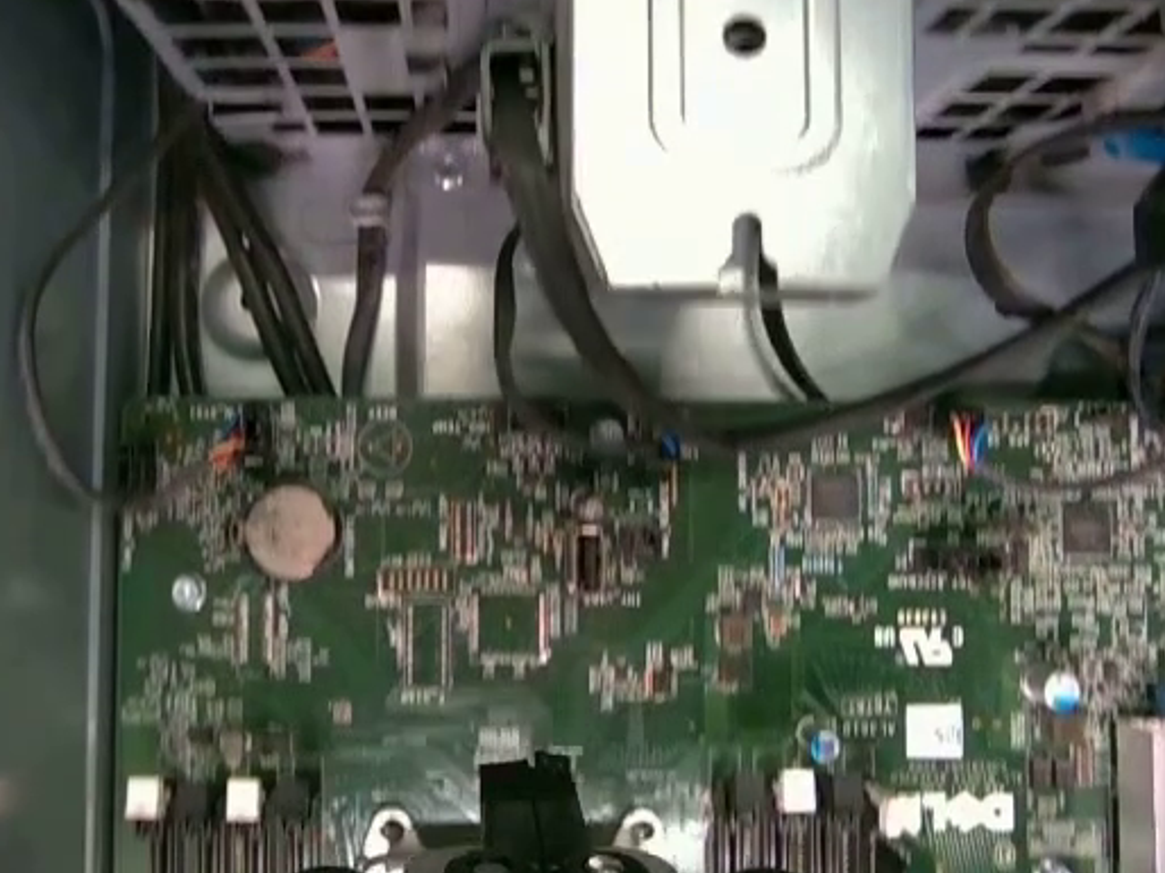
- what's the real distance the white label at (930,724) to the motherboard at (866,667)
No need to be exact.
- about 2 centimeters
